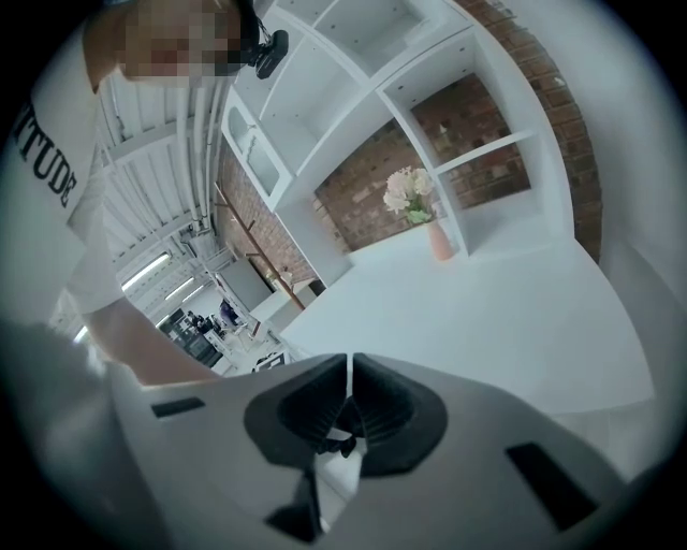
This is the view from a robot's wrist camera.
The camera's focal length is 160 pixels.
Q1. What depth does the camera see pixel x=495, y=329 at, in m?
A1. Around 0.214m.

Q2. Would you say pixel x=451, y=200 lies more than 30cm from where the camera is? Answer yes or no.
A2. yes

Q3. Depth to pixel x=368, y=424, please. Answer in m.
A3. Approximately 0.074m.

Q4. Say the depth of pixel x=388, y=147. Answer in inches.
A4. Pixel x=388, y=147 sits about 22.7in away.

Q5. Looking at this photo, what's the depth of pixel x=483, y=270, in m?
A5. Looks like 0.336m.

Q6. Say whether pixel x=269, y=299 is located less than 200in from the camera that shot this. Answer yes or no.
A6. yes

